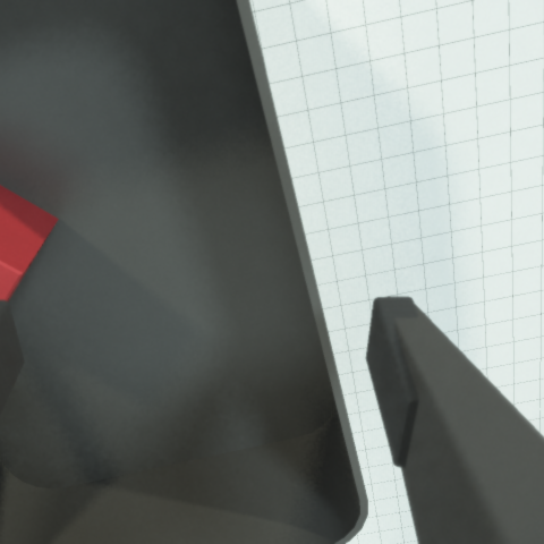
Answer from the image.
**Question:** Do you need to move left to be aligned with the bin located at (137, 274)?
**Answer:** yes

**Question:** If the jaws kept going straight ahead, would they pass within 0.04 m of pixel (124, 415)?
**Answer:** no

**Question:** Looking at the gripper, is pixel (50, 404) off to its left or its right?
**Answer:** left

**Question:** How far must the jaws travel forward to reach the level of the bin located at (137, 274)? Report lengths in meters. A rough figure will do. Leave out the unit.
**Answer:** 0.07

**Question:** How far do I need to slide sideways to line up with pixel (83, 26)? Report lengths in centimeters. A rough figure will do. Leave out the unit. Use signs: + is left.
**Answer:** 3

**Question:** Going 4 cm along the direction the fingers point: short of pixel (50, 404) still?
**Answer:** yes

